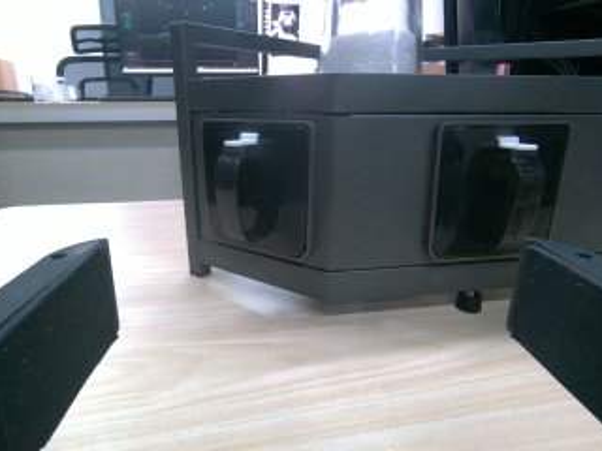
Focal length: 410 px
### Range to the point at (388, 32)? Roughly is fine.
Roughly 0.19 meters.

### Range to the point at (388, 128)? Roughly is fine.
Roughly 0.15 meters.

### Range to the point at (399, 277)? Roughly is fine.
Roughly 0.17 meters.

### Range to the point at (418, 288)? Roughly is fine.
Roughly 0.18 meters.

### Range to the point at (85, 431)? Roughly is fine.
Roughly 0.11 meters.

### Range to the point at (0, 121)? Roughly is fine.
Roughly 1.34 meters.

